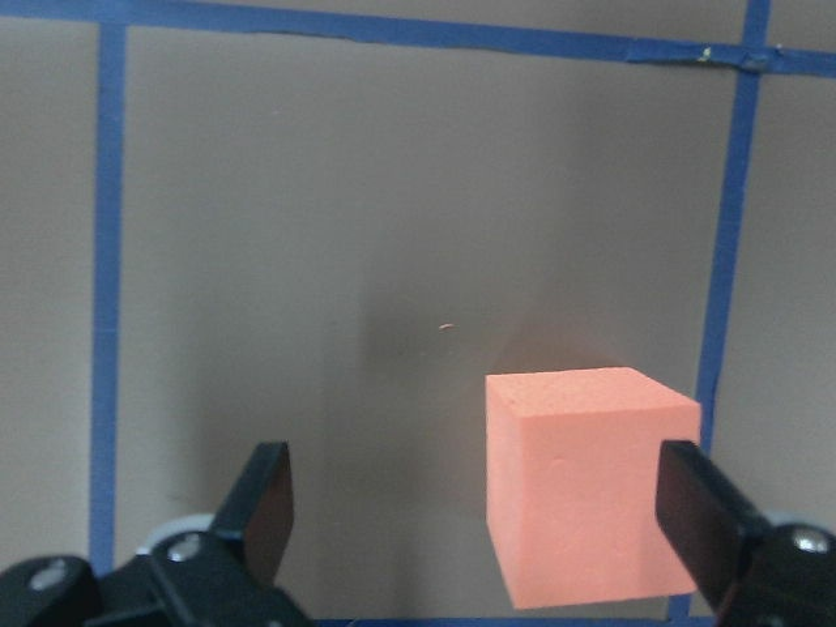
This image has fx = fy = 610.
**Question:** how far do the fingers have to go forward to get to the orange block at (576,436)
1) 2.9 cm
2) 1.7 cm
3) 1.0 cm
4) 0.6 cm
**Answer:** 1) 2.9 cm

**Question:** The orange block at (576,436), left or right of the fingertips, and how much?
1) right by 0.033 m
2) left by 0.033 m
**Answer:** 1) right by 0.033 m

